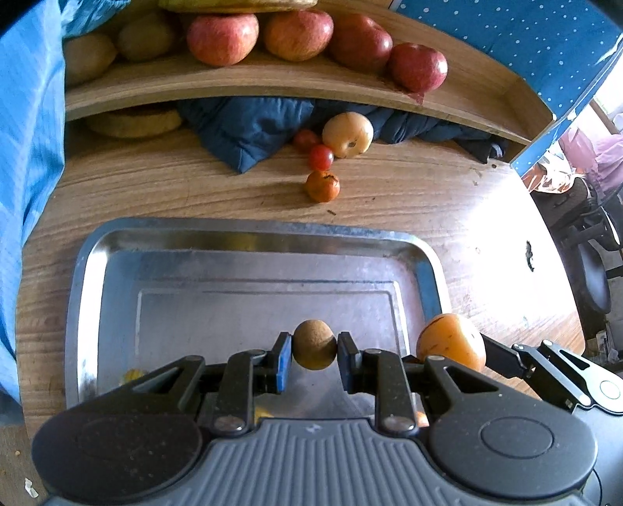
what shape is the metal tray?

rectangular with rounded corners

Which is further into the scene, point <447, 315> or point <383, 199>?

point <383, 199>

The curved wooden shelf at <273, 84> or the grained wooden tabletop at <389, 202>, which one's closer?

the curved wooden shelf

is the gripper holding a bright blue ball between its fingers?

No, the round thing between the fingers is brown.

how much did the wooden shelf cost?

Can't tell the shelf's price from a photo.

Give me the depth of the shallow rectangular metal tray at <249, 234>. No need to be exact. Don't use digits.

twenty-one centimetres

